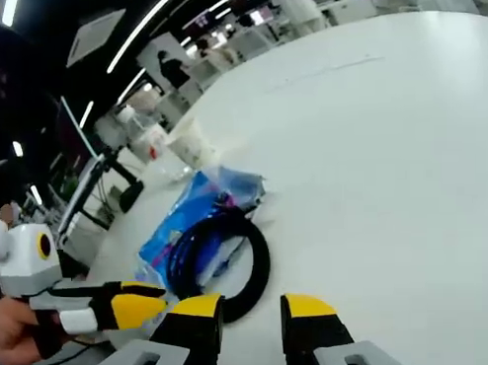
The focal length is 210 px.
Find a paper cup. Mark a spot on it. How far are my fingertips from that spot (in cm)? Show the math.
Where the fingertips would meet: pixel (264, 281), depth ~ 12.8 cm
Paper cup: pixel (188, 142), depth ~ 30.1 cm
Forward = object depth - fingertip depth = 30.1 - 12.8 = 17.3 cm
Right of the fingertips ~ -10.0 cm
Down from the fingertips ~ -13.7 cm
Total distance = sqrt(forward**2 + right**2 + down**2) = sqrt(17.3**2 + (-10.0)**2 + (-13.7)**2) = 24.2 cm
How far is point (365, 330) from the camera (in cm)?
9.7
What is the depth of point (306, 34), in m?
1.93
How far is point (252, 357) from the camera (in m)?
0.12
